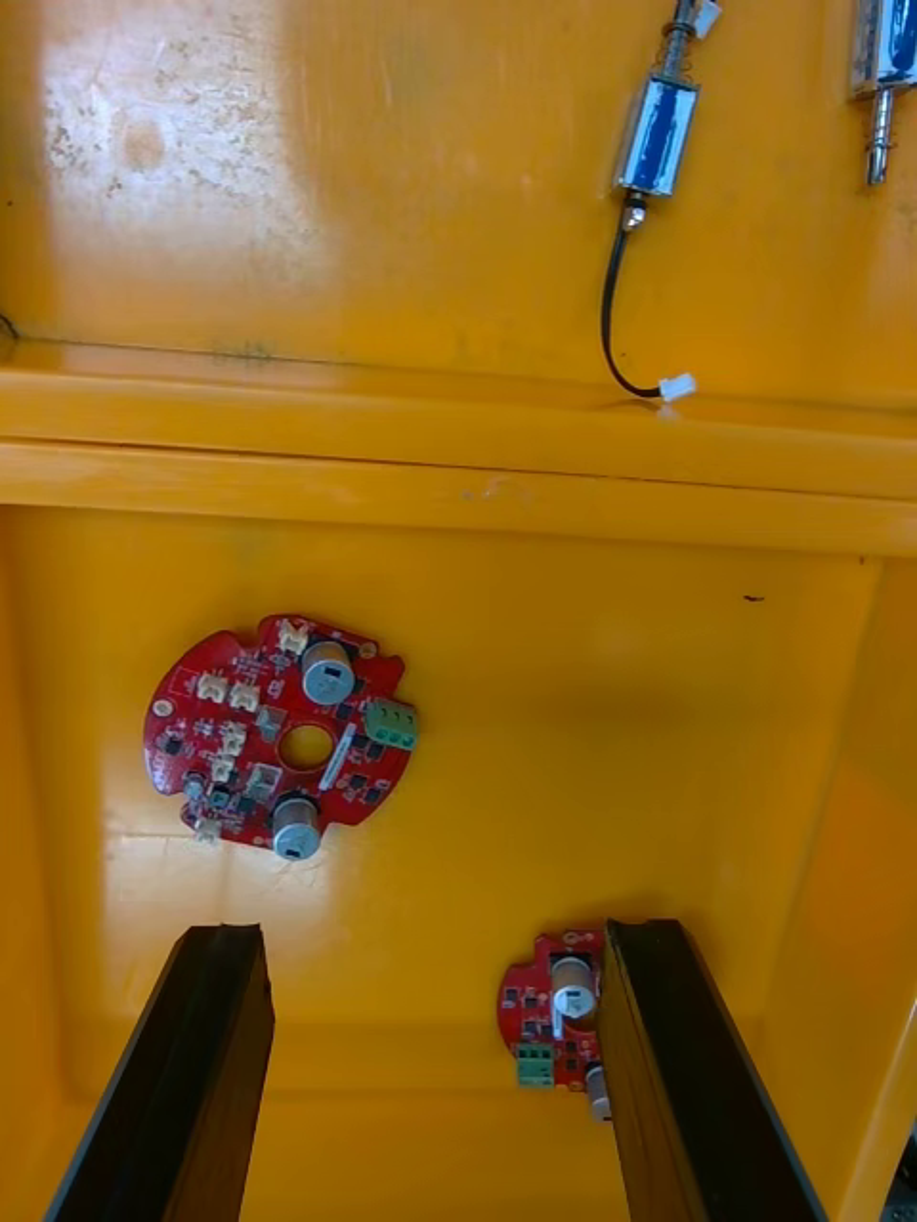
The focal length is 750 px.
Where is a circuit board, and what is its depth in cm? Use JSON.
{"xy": [220, 728], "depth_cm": 25.2}
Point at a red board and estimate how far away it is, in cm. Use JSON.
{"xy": [524, 1007], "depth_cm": 31.5}
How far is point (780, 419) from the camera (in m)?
0.211
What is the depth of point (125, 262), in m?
0.219
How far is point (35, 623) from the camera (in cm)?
25.1
